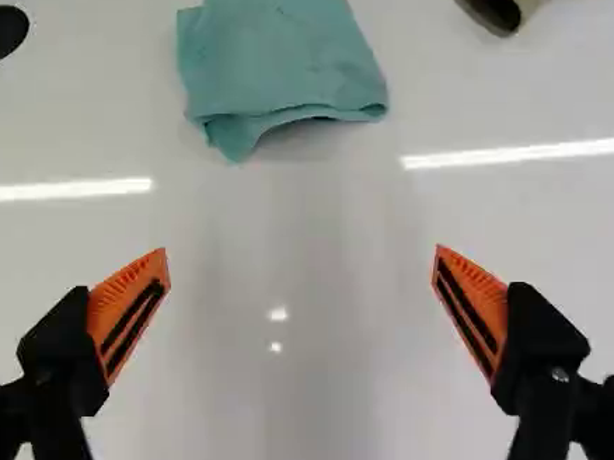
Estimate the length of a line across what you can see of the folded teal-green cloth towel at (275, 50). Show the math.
True size ≈ 20.0 cm
Edges: (181, 78), (358, 26)
Apparent size = √((358 - 181)² + (78 - 26)²) = 184 px
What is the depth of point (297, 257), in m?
0.288
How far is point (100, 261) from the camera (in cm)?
28.6
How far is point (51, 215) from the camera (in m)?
0.301
